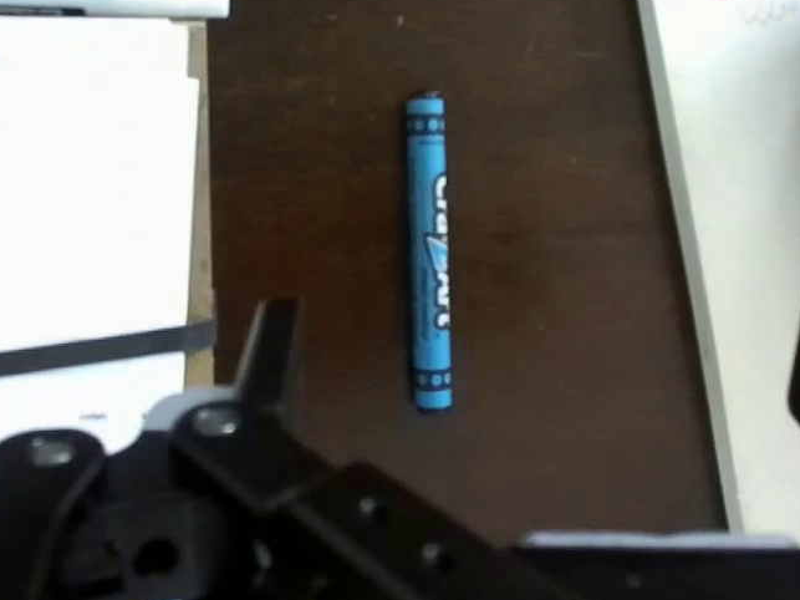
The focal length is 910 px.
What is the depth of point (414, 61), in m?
0.22
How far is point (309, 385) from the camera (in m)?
0.22
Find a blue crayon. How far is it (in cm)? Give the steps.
Position in the image: (424, 110)
Endpoints: (426, 92), (431, 411)
Span in the image = sqrt((431 - 426)^2 + (411 - 92)^2) = 319 px
Physical span ≈ 7.5 cm
Depth = focal length * physical span / span in the image = 910 * 7.5 / 319 = 21.4 cm
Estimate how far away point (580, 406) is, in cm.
22.7
